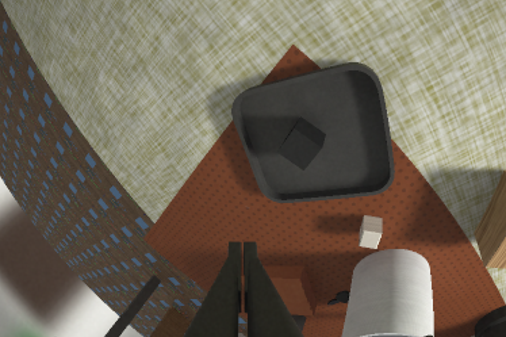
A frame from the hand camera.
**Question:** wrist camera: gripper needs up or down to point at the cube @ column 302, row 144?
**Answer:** up

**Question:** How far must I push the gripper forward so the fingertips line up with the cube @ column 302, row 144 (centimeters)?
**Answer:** 9.2

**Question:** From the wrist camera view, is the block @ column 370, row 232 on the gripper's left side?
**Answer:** No

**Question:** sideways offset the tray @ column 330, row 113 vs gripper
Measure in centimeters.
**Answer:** right: 6.8

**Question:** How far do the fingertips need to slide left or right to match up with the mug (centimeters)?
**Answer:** right: 12.6

